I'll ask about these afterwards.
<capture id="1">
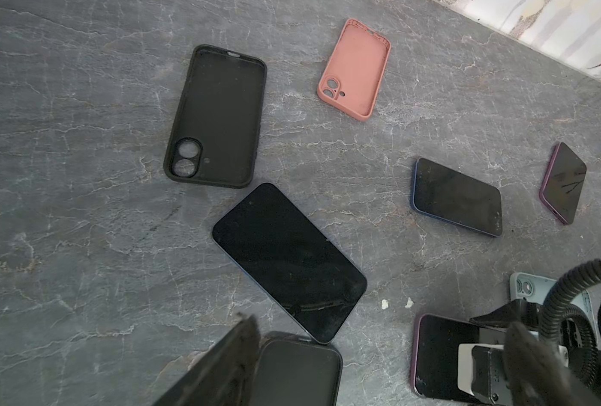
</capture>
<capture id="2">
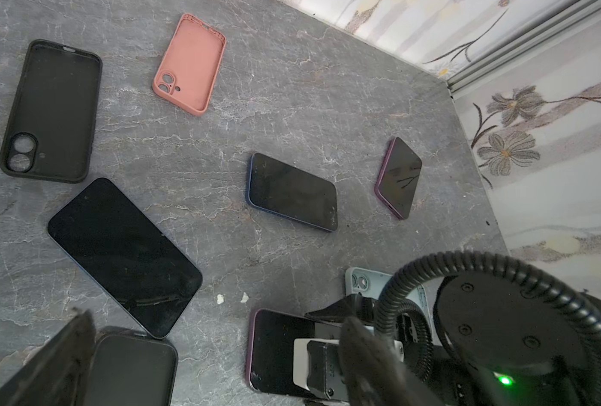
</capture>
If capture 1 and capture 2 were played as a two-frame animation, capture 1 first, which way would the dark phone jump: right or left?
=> Left.
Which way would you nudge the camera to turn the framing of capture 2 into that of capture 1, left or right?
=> Left.
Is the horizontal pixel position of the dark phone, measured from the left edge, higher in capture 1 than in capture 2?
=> Yes.
